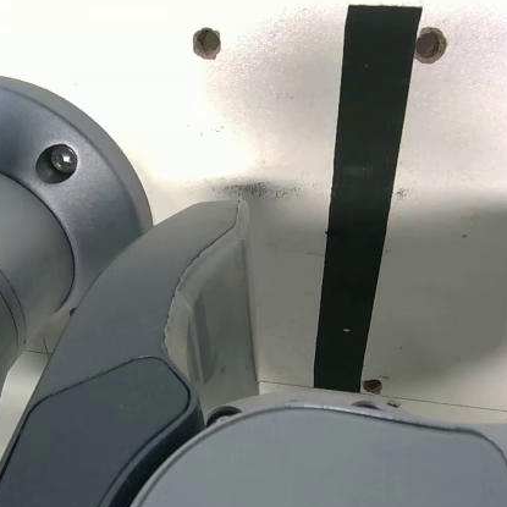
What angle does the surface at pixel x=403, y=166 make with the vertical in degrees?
90

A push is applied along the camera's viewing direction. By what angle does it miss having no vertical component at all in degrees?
58

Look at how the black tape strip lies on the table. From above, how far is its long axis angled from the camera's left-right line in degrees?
90

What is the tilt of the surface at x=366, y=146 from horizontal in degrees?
1

